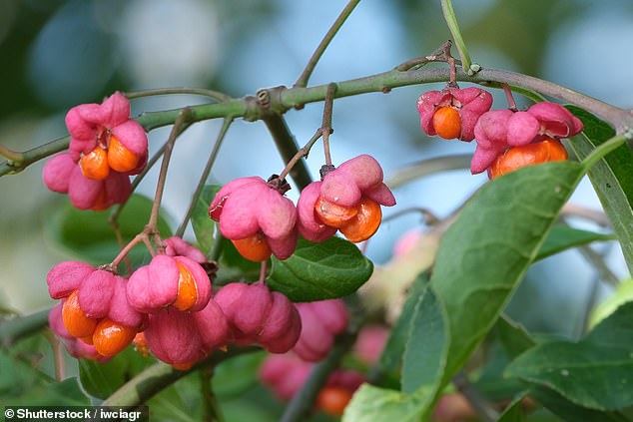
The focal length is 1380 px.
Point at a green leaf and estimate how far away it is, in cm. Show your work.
Position in the image: (495, 249)
Opposite edges: (437, 363), (545, 164)
Apparent size = √((545 − 437)² + (363 − 164)²) = 226 px
Real size ≈ 3.0 cm
Depth = focal length × real size ÷ apparent size = 1380 × 3.0 ÷ 226 = 18.3 cm
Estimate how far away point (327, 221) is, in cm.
20.8
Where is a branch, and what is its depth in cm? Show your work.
Position in the image: (163, 379)
Opposite edges: (103, 403), (257, 347)
Apparent size = √((257 − 103)² + (403 − 347)²) = 164 px
Real size ≈ 2.9 cm
Depth = focal length × real size ÷ apparent size = 1380 × 2.9 ÷ 164 = 24.4 cm
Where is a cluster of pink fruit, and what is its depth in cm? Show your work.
Position in the image: (182, 312)
Opposite edges: (50, 294), (343, 324)
Apparent size = √((343 − 50)² + (324 − 294)²) = 295 px
Real size ≈ 4.6 cm
Depth = focal length × real size ÷ apparent size = 1380 × 4.6 ÷ 295 = 21.5 cm
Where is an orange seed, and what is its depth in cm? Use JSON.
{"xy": [186, 289], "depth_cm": 20.7}
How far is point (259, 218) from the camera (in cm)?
20.7
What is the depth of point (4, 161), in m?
0.223
